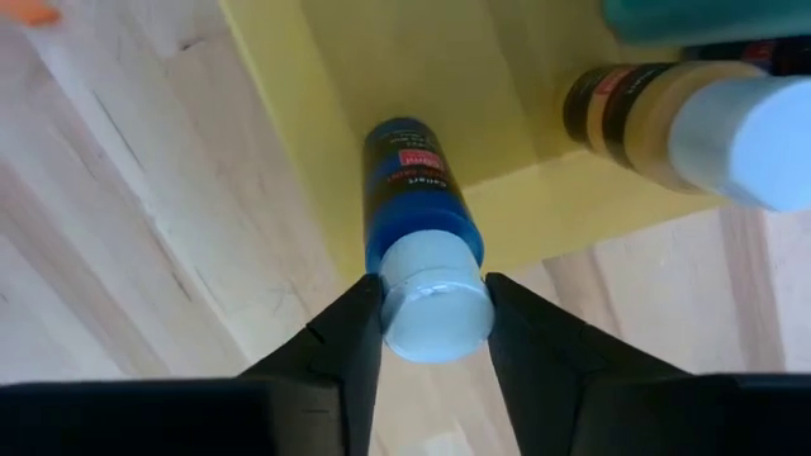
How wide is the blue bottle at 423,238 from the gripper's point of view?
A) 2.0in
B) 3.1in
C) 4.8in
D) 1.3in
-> D
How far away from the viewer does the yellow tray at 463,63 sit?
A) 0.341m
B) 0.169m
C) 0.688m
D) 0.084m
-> B
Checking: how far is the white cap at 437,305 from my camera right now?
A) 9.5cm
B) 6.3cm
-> A
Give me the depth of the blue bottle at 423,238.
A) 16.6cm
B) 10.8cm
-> B
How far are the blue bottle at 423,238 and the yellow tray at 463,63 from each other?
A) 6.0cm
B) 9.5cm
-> B
